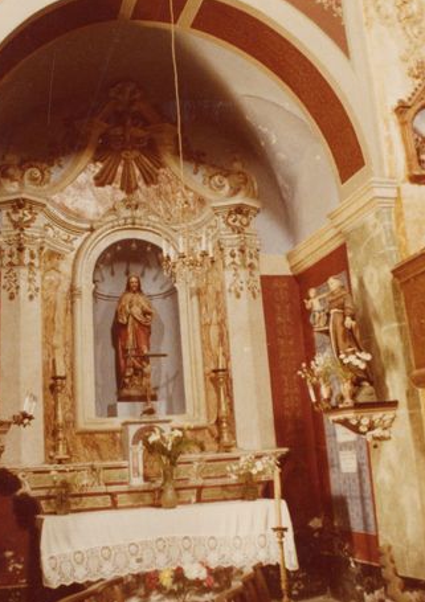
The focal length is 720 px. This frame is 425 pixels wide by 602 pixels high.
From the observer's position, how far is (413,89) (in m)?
6.65

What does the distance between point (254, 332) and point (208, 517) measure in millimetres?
2424

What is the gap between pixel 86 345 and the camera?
307 inches

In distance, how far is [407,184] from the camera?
638 centimetres

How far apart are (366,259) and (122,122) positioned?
362 centimetres

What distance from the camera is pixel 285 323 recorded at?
8431 millimetres

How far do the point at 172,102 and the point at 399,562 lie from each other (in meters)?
5.81

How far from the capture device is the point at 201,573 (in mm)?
5575

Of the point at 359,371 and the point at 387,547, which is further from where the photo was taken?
the point at 359,371

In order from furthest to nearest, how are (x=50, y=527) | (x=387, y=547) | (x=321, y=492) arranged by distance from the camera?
1. (x=321, y=492)
2. (x=50, y=527)
3. (x=387, y=547)

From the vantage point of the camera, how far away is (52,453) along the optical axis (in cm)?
719

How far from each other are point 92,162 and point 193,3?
91.2 inches

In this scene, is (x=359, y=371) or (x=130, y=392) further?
(x=130, y=392)

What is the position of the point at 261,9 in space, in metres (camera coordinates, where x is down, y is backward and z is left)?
(-2.61, -6.64, -0.43)

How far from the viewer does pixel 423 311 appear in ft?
17.4

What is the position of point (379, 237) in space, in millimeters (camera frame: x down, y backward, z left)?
(-541, -6308, -1427)

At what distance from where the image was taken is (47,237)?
7.84 meters

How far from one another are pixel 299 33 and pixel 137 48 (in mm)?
2121

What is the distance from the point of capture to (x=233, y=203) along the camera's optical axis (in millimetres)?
8426

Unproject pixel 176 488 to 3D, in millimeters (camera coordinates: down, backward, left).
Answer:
(1849, -7043, 351)

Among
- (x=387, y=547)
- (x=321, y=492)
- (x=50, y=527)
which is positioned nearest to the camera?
(x=387, y=547)

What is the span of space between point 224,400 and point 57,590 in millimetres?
2588

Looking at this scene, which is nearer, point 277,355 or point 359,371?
point 359,371
